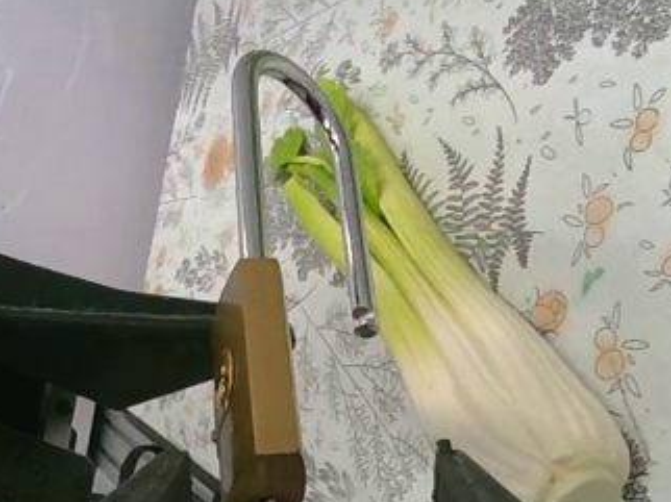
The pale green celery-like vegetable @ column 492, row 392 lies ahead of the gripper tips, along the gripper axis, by 10 centimetres.
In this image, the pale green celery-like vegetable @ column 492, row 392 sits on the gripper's right.
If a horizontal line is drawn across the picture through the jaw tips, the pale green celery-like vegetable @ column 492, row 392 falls above it.
